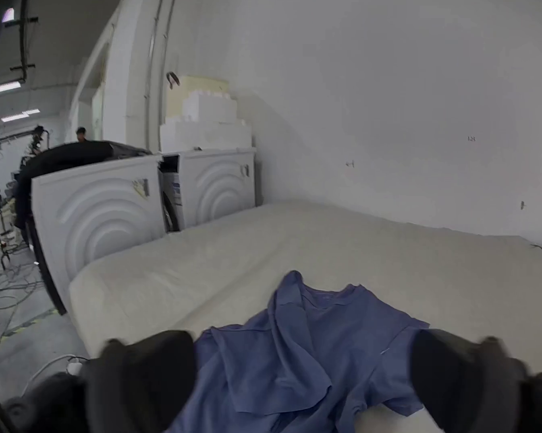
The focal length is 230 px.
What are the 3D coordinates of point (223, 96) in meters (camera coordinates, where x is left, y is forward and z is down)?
(0.297, 1.210, -0.698)

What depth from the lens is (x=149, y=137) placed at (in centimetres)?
163.3

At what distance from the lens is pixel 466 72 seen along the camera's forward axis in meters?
0.680

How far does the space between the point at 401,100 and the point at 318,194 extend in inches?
28.63

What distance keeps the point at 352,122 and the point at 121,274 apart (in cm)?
124.4

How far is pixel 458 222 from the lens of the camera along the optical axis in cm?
88.8

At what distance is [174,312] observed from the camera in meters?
0.445

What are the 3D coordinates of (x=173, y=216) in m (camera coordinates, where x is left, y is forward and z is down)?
(0.489, 1.081, -0.004)

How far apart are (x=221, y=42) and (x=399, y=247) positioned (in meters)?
1.992

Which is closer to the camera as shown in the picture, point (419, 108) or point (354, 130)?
point (419, 108)

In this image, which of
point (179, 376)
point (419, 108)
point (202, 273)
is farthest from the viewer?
point (419, 108)

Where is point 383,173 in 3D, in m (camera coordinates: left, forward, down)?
(-0.589, 1.091, -0.236)

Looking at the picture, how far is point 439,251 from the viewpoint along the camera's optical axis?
0.639m

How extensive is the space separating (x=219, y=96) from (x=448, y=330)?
1404mm

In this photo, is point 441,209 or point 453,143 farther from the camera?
point 441,209

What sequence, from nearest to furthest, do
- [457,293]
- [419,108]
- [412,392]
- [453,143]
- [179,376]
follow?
[179,376] → [412,392] → [457,293] → [453,143] → [419,108]

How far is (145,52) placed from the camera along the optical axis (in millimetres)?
1387

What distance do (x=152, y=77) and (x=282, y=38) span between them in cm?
107.9

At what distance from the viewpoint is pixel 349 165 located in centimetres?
120.0

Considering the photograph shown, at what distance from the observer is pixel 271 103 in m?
1.408

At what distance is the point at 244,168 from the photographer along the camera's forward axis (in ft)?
4.496

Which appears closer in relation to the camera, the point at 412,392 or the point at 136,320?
the point at 412,392

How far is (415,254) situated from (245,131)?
119.4 cm
